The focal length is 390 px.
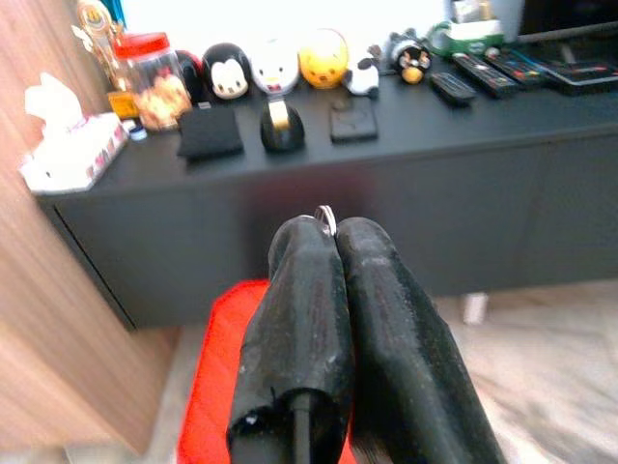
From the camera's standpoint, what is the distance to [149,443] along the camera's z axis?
2.751 ft

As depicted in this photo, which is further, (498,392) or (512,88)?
(498,392)

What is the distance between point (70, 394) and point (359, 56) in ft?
2.537

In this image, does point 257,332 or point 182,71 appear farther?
point 182,71

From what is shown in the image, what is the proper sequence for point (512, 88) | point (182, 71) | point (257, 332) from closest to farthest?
1. point (257, 332)
2. point (512, 88)
3. point (182, 71)

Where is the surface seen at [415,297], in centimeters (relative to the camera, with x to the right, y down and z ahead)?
(1.8, 1.2, 6.5)

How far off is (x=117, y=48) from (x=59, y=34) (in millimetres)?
162

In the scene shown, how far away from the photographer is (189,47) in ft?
2.809

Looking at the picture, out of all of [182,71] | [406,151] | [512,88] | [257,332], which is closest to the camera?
[257,332]

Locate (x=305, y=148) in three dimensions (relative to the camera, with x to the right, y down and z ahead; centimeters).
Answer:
(0.1, -12.1, 61.1)

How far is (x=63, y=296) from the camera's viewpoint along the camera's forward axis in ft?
2.098

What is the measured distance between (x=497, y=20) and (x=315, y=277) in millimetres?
936

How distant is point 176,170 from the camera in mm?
612

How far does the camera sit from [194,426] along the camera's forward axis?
0.411 metres

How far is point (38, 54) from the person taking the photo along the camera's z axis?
0.663 m

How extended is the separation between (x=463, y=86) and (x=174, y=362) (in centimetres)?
91.0

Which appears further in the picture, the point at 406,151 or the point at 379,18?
the point at 379,18

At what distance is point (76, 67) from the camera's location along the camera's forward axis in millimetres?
763

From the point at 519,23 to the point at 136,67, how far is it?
0.703 meters

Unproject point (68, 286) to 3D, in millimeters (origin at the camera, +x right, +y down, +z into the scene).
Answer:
(-394, 101, 653)

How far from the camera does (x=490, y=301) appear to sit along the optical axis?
103.3cm

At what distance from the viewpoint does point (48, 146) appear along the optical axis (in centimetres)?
57.7

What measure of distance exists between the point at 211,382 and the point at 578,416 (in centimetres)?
77.9
